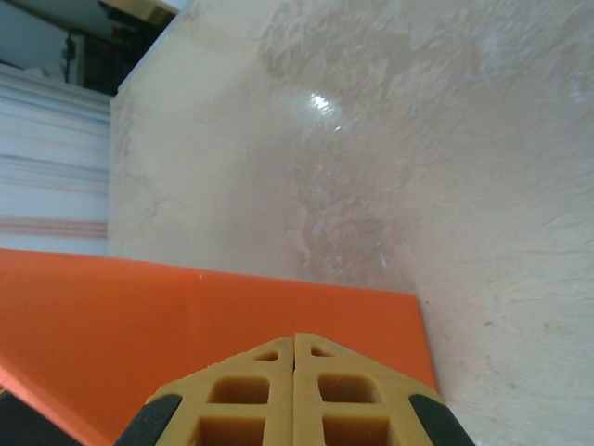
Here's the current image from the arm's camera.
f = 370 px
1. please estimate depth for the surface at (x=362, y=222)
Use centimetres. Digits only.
25.8
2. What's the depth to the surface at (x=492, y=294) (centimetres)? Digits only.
19.4
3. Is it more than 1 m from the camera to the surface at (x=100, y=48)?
yes
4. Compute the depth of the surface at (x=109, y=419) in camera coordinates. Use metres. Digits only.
0.099
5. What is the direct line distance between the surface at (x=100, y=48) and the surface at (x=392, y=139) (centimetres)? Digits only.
295.7
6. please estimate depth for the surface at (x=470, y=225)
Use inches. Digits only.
8.1
